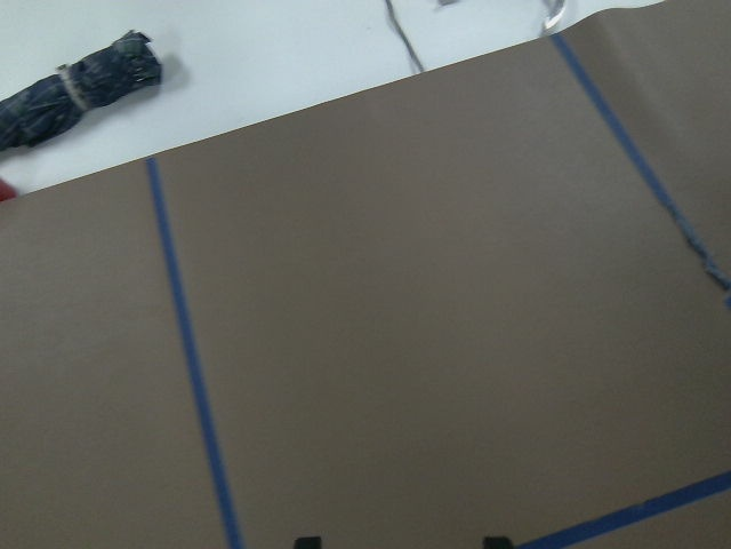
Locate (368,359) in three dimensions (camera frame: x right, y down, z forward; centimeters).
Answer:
(0.2, 6.2, 39.8)

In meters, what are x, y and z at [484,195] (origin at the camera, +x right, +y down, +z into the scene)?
(0.099, -0.069, 0.443)

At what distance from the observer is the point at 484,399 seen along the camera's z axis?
0.380 meters

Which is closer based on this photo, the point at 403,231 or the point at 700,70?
the point at 403,231

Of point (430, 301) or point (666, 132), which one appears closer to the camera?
point (430, 301)

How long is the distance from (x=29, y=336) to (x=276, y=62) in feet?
1.362

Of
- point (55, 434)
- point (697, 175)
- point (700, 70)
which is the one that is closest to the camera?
point (55, 434)

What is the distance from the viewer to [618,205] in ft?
1.412

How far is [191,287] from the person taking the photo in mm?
432

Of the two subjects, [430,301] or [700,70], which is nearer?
[430,301]

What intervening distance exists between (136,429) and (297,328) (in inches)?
5.45

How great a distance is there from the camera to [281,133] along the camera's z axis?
48.3cm

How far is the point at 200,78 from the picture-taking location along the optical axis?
63.9 cm

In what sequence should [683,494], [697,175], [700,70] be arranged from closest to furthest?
[683,494] < [697,175] < [700,70]

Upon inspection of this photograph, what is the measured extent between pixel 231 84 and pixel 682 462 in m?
0.587

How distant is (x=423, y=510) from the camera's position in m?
0.357

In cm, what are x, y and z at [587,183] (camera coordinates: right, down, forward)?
(18.3, -7.8, 44.0)

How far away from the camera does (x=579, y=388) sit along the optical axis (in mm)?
377

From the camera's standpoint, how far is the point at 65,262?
0.449m

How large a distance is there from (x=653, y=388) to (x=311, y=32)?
21.79 inches

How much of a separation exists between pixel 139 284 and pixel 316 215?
156 millimetres

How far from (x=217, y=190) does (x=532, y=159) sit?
0.896ft

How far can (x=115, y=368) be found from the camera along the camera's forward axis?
0.411 meters
